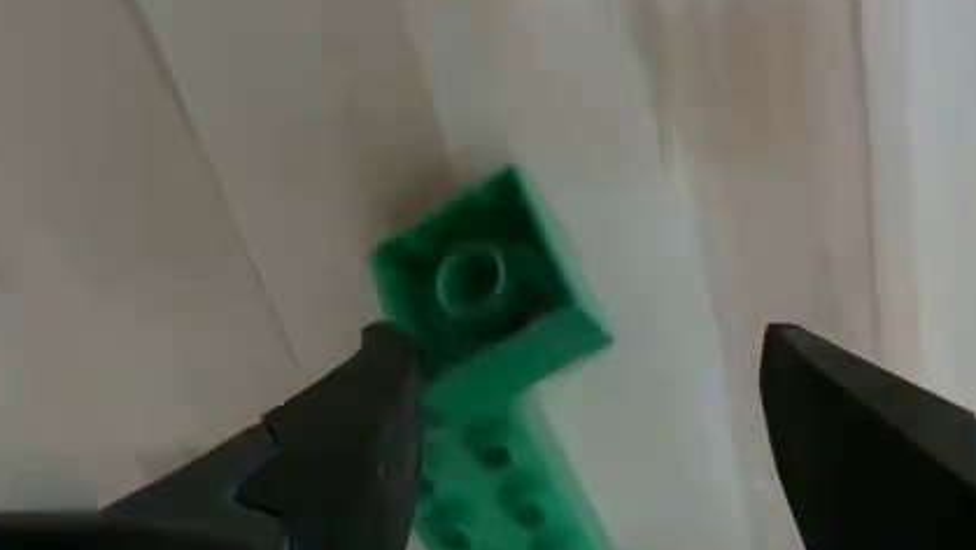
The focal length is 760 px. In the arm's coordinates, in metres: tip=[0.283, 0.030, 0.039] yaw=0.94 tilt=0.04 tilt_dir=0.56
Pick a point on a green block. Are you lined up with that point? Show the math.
Green block: pixel (478, 285)
Where the gripper would land: (582, 324)
Offset right in the image ≈ -0.016 m
Offset up in the image ≈ 0.002 m
Image right, in the arm's axes = (cos(yaw), sin(yaw)) = (cos(0.94), sin(0.94)) = (0.590, 0.808)
Image up, in the arm's axes = (-sin(yaw), cos(yaw)) = (-0.808, 0.590)
Move = offset right * image right + offset up * image up = -0.016 * (0.590, 0.808) + 0.002 * (-0.808, 0.590) = (-0.011, -0.012) m
New position = tip + move = (0.283, 0.030) + (-0.011, -0.012) = (0.272, 0.018) m
Distance to move = sqrt((-0.011)^2 + (-0.012)^2) = 0.016 m
Lined up (within 0.02 m)? 0.016 < 0.02, so yes
